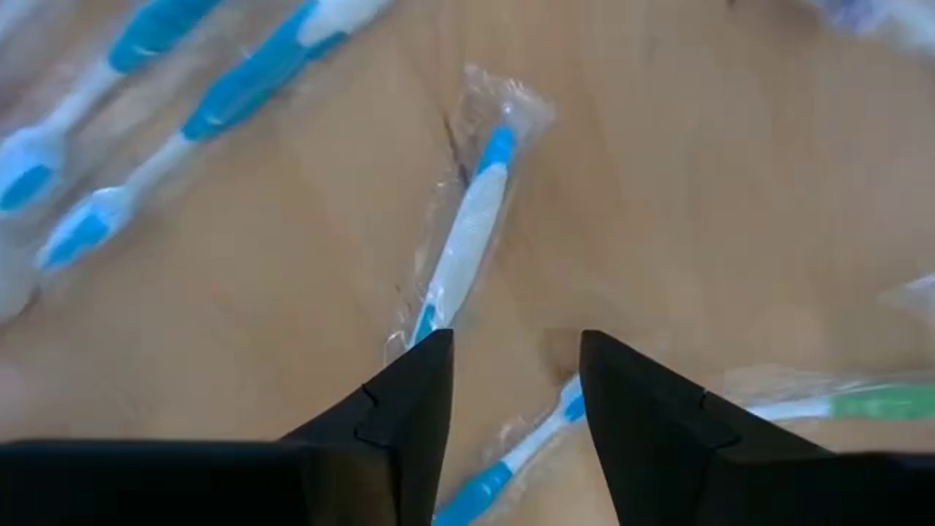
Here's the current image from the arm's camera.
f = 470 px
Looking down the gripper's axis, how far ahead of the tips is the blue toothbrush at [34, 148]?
0.055 m

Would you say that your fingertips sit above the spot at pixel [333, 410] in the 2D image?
yes

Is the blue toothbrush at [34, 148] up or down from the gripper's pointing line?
up

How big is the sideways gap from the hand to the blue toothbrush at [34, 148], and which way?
0.148 m to the left

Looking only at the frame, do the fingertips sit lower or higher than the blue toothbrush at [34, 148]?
lower

